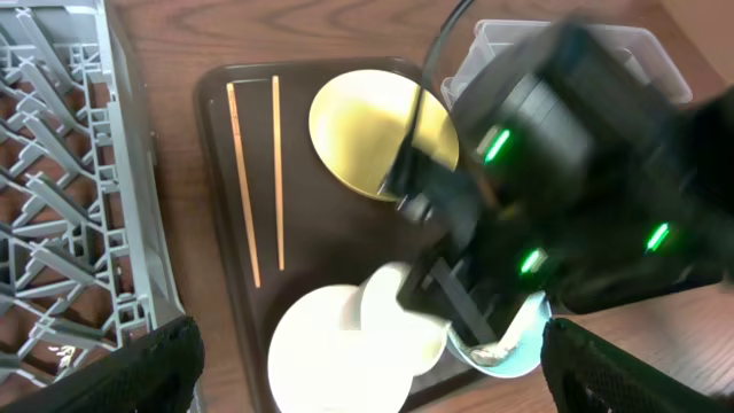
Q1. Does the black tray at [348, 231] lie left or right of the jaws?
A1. Left

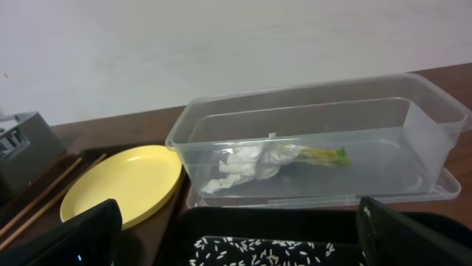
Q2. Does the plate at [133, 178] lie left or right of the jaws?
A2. Left

